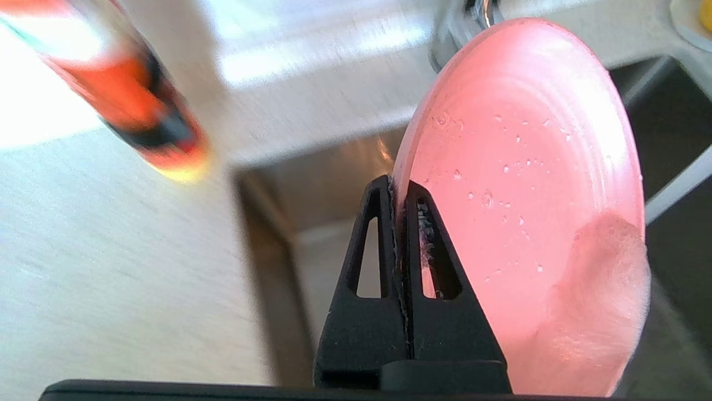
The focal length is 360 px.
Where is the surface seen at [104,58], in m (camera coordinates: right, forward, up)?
(-0.151, 0.213, 0.088)

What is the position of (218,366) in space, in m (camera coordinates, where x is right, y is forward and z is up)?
(-0.104, 0.270, -0.121)

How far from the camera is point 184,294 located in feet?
0.974

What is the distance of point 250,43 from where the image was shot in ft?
1.208

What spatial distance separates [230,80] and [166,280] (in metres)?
0.208

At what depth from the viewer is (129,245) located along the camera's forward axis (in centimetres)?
31.8

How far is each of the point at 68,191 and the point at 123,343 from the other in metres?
0.163

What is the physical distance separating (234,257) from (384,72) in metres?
0.248

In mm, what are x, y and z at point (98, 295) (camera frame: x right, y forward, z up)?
(-216, 298, -75)

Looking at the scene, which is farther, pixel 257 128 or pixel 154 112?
pixel 257 128

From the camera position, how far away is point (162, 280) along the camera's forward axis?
30.3cm

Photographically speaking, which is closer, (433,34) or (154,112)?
(154,112)

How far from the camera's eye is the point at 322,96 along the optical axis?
0.381 m

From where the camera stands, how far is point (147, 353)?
0.276m

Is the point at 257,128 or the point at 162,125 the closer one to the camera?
the point at 162,125

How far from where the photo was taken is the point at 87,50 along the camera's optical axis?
8.09 inches

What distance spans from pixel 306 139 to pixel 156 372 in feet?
0.771

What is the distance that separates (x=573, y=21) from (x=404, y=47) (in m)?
0.202

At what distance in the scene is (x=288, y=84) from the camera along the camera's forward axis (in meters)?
0.386

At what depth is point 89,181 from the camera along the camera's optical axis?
0.345m

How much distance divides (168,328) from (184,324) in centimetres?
1.3
